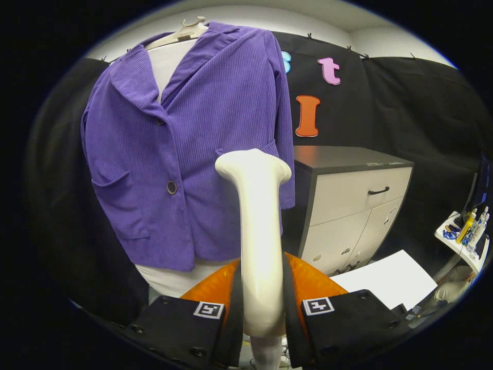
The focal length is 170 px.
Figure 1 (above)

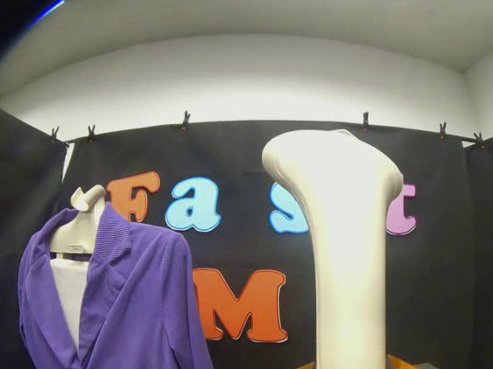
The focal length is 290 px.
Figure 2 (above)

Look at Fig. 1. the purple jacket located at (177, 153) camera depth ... 248 mm.
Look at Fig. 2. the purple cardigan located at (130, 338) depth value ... 370 mm.
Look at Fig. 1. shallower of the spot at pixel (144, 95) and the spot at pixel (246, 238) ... The spot at pixel (246, 238).
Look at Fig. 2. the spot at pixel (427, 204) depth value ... 1034 mm.
